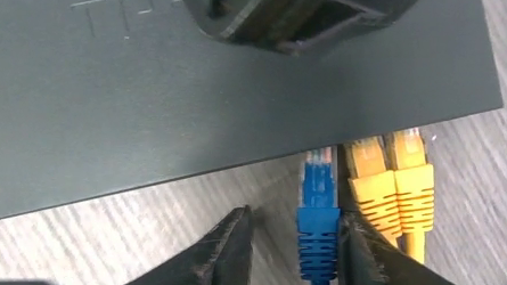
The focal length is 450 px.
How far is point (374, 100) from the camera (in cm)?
13.1
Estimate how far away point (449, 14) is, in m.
0.132
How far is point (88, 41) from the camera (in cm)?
12.2
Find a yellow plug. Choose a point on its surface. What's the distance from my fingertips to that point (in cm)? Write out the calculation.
Where the fingertips would meet: at (295, 221), depth ≈ 14.9 cm
Yellow plug: at (371, 181), depth ≈ 14.2 cm
Forward = object depth - fingertip depth = 14.2 - 14.9 = -0.7 cm
Right of the fingertips ≈ 2.4 cm
Down from the fingertips ≈ -1.3 cm
Straight-line distance = √(forward² + right² + down²) = √((-0.7)² + 2.4² + (-1.3)²) = 2.8 cm
